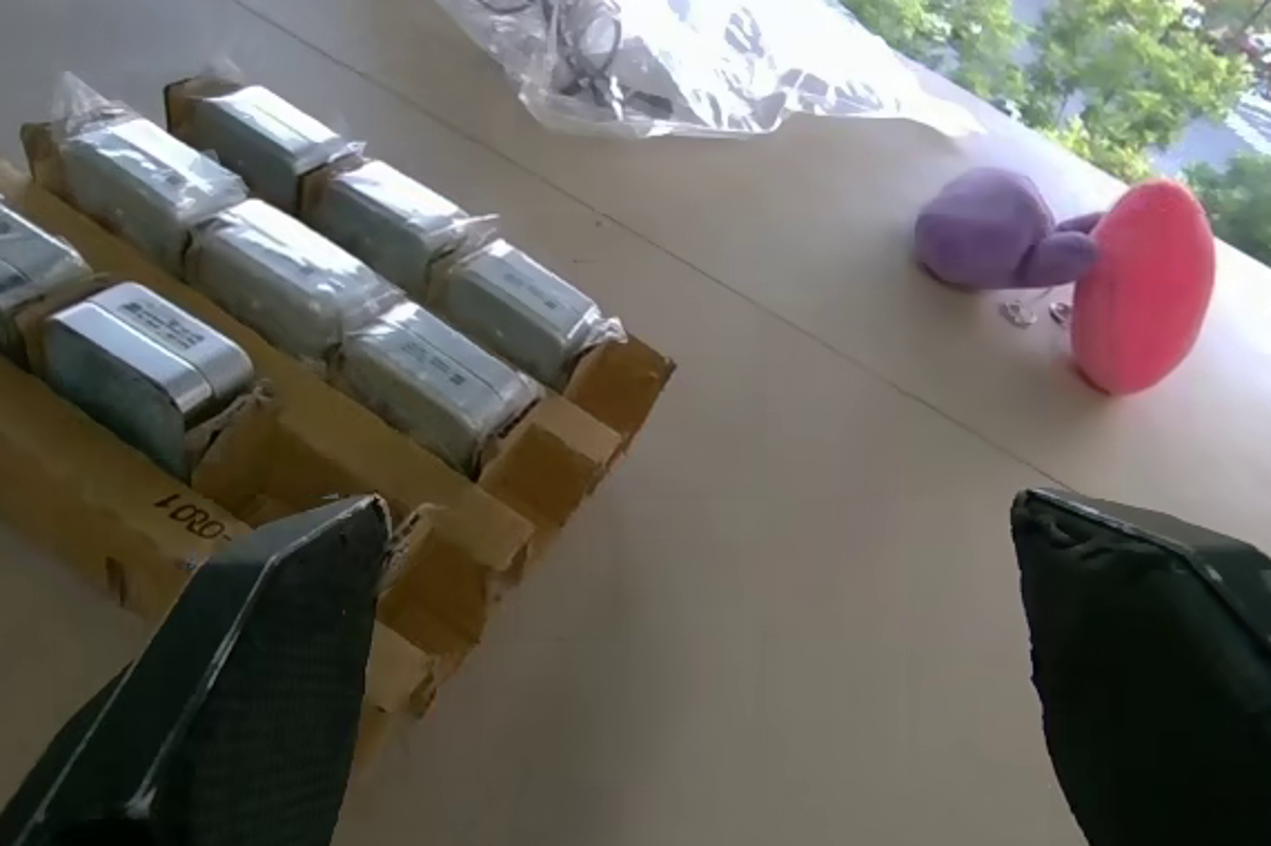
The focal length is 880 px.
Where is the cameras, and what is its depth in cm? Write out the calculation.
Position in the image: (145, 366)
Endpoints: (63, 308), (211, 415)
Apparent span = sqrt((211 - 63)**2 + (415 - 308)**2) = 183 px
Physical span ~ 4.3 cm
Distance = focal length * physical span / apparent span = 880 * 4.3 / 183 = 20.7 cm
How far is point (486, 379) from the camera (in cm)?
23.7
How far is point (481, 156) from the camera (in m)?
0.41
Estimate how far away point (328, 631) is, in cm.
8.3
